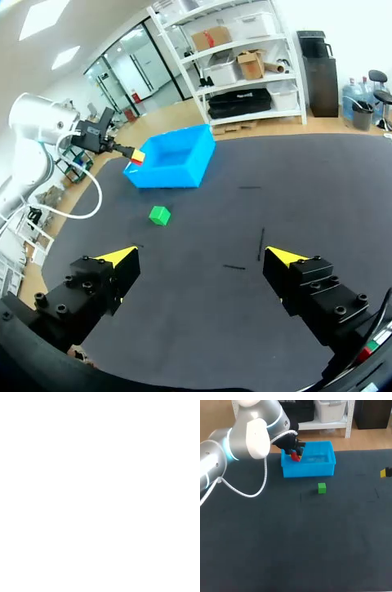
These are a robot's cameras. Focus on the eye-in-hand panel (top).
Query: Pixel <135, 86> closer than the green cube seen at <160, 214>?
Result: no
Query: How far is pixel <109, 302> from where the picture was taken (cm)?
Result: 7.2 centimeters from the camera.
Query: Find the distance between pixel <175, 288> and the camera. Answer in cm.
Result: It's roughly 26.9 centimeters from the lens.
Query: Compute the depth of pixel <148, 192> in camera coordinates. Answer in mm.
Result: Roughly 478 millimeters from the viewpoint.
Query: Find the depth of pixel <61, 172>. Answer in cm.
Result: Somewhere near 350.7 centimeters.
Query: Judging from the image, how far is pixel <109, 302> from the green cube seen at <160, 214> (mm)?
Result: They're about 289 millimeters apart.
